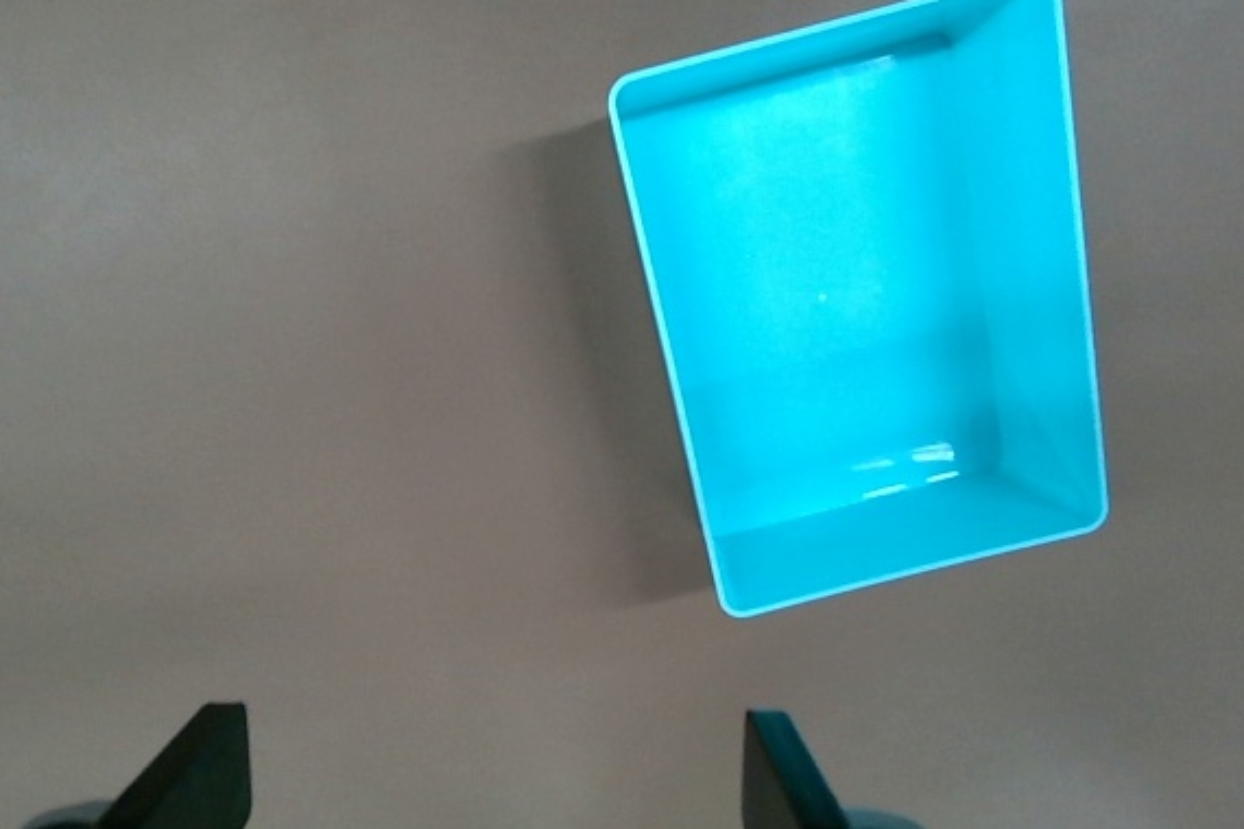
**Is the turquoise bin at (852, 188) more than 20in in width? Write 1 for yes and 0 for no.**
0

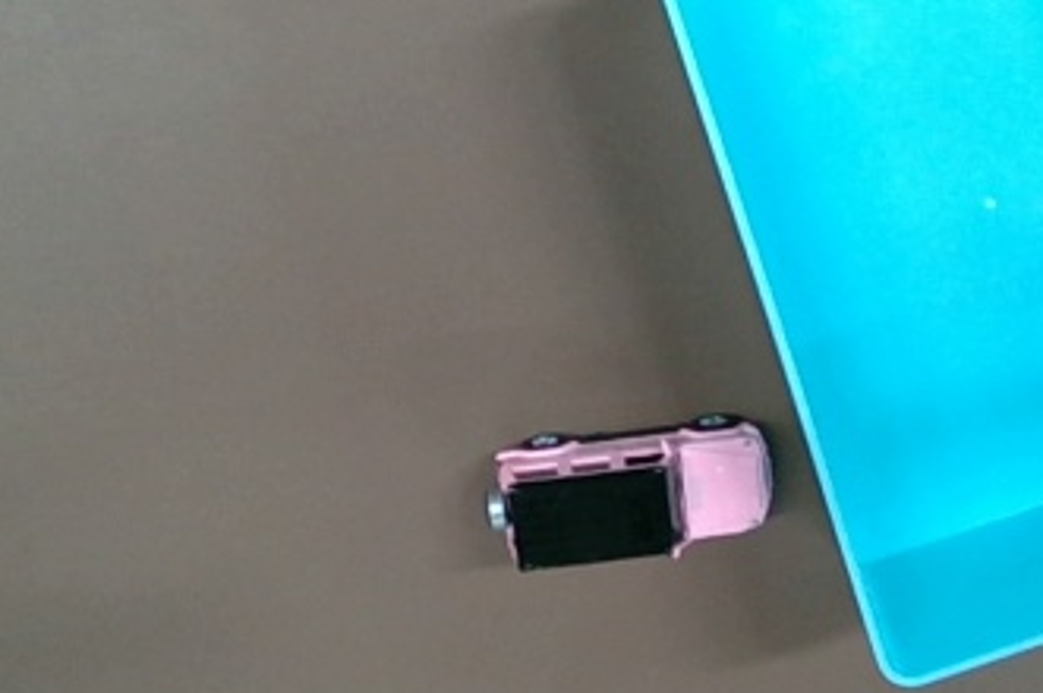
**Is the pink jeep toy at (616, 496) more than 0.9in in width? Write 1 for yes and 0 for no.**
1

